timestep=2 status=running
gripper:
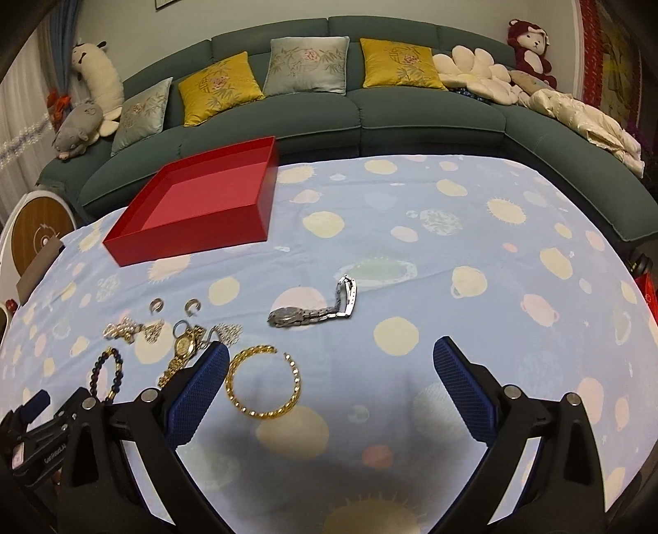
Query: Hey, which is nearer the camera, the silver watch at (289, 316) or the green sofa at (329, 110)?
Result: The silver watch.
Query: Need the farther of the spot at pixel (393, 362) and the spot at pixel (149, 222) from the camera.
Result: The spot at pixel (149, 222).
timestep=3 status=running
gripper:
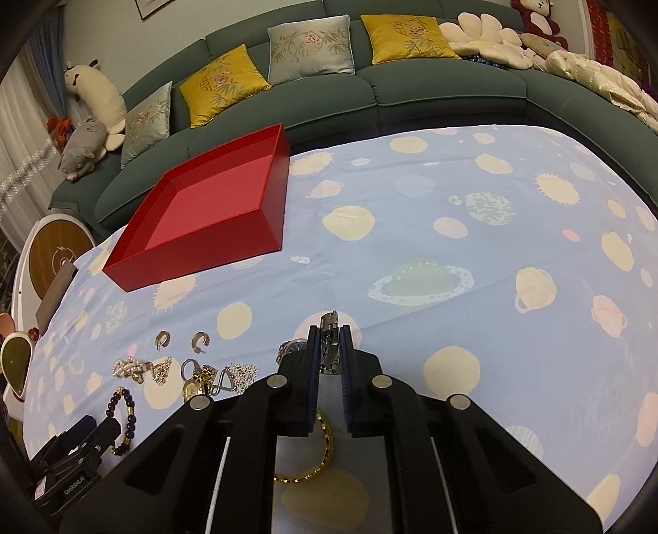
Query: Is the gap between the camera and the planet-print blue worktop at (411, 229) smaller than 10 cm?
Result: No.
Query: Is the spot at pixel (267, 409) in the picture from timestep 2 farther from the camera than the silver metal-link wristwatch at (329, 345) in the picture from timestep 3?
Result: Yes.
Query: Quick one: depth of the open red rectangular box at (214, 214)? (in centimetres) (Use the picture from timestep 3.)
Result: ~31.1 cm.
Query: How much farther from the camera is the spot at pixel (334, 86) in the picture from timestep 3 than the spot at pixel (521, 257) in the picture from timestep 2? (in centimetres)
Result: 51.1 cm.
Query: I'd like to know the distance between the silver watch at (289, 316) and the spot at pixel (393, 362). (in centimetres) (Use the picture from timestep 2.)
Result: ~9.2 cm.
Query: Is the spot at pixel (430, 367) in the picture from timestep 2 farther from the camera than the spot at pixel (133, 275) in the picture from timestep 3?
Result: No.
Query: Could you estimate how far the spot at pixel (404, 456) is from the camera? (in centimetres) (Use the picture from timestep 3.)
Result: ~4.4 cm.
